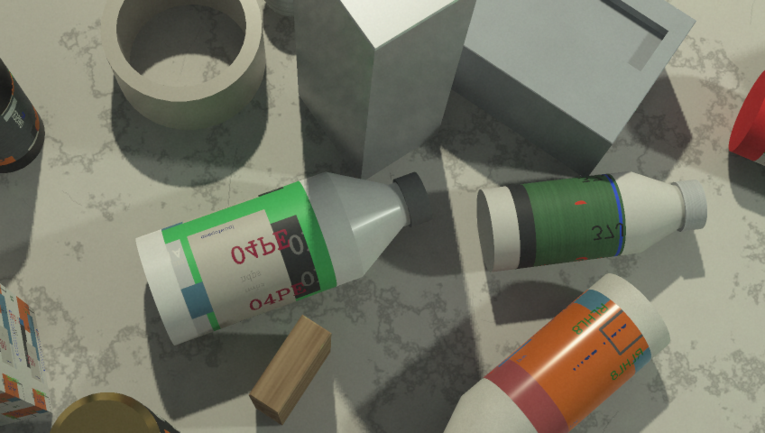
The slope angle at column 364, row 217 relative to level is 34 degrees.
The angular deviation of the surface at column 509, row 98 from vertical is 0 degrees.
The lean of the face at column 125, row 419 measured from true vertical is 90 degrees.
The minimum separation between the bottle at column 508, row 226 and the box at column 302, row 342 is 103 millimetres.
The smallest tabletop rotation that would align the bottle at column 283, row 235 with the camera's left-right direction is 21 degrees.
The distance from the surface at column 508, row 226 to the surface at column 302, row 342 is 136 millimetres.
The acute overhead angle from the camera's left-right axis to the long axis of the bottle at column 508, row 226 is 8 degrees.
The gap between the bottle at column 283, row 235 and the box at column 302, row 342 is 15 millimetres.
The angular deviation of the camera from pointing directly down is 16 degrees.
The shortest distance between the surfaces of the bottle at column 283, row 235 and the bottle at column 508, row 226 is 31 millimetres.
